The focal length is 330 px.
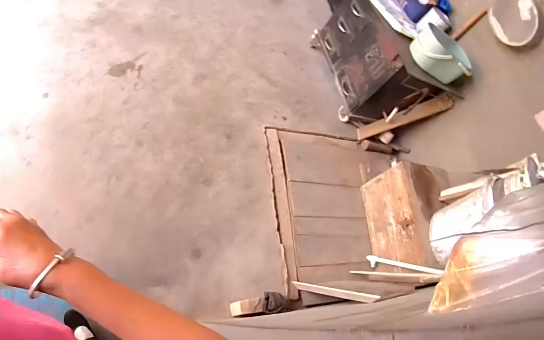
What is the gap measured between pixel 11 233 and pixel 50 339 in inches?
24.65

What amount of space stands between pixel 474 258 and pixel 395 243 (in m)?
1.246

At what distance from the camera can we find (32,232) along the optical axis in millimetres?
250

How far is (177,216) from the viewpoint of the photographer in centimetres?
131.5

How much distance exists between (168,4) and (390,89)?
1.367m

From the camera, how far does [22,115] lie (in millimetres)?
1190

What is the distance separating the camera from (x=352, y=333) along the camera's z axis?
1.249 ft

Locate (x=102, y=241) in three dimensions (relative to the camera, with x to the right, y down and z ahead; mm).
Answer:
(-648, 269, 1143)

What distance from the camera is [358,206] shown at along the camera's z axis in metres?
1.823

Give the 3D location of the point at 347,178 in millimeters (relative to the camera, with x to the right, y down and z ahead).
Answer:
(424, 35, 1842)

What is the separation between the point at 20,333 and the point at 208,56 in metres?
1.616

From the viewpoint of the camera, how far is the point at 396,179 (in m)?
1.607

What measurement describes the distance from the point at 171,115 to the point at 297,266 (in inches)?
35.83

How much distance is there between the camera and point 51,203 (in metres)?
1.138

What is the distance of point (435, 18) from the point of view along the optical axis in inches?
61.87

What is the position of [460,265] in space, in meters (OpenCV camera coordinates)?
(0.289, 0.123, 0.425)

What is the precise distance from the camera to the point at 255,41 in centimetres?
197.3
